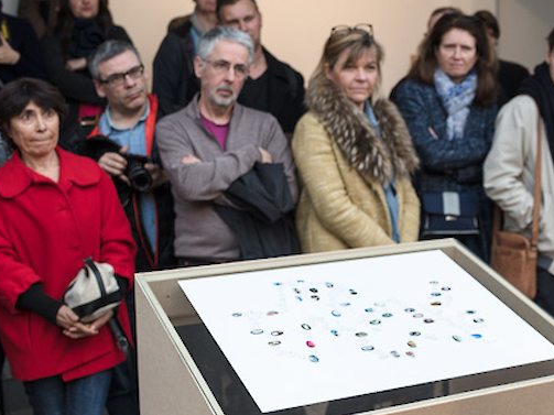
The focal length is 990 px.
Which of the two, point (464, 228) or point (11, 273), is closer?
point (11, 273)

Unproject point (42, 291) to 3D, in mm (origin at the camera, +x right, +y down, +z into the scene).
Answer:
(-674, 243, 2962)

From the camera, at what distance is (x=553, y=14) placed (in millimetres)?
7718

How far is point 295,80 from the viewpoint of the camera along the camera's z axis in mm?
4367

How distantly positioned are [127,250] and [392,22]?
4.61 metres

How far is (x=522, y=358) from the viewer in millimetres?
1882

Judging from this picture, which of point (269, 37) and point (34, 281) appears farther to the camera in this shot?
point (269, 37)

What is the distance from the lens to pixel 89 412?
10.2ft

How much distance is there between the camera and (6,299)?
9.79ft

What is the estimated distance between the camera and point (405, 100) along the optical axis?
365 cm

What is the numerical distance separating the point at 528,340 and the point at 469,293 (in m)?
0.20

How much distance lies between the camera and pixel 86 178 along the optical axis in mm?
3113

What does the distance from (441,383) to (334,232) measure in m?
1.50

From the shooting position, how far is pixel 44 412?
3102 millimetres

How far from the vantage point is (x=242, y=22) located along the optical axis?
411 cm

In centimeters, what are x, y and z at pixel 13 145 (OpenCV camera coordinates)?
(-82, -19, 321)

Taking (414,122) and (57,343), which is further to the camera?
(414,122)

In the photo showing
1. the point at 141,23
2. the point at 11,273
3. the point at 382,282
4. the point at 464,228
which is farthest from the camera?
the point at 141,23

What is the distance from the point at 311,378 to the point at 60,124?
5.77 ft

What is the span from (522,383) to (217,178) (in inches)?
61.2

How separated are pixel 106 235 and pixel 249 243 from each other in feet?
1.47

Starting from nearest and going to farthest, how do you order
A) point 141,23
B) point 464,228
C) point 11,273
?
point 11,273
point 464,228
point 141,23

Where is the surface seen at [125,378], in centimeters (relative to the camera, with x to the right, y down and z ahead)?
(-52, 59, 350)
